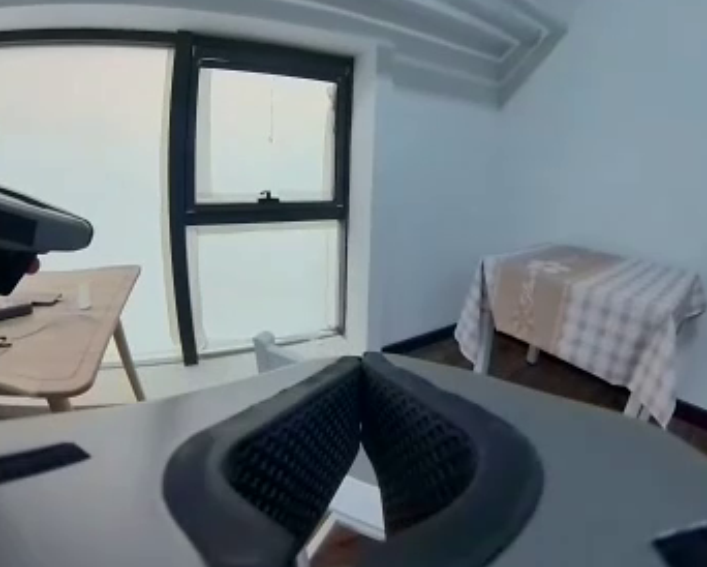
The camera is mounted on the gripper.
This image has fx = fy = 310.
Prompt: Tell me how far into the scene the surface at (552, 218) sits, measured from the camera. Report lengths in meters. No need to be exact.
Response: Looks like 1.62 meters.

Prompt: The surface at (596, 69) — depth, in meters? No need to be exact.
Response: Around 1.13 meters.

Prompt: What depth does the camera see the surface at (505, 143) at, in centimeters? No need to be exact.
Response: 180 centimeters or so.

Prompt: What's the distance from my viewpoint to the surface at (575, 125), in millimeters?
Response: 1343 millimeters or so.

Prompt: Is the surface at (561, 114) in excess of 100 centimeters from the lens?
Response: yep

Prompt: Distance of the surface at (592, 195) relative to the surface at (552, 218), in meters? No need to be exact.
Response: About 0.27 meters, straight-line.

